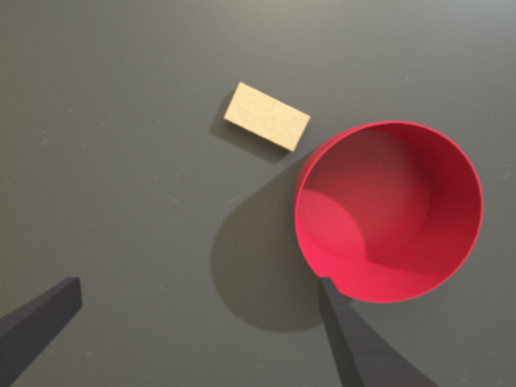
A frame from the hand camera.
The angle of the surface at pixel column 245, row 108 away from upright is 90°.
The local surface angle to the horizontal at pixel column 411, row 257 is 83°.
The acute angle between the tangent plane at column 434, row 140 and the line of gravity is 3°.
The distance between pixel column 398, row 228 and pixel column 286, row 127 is 5.5 inches.
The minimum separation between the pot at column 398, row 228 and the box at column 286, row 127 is 0.6 inches.
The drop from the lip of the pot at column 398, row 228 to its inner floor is 2.7 inches.
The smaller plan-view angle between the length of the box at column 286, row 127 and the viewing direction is 67°.
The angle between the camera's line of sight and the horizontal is 79°.
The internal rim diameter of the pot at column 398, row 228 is 5.2 inches.
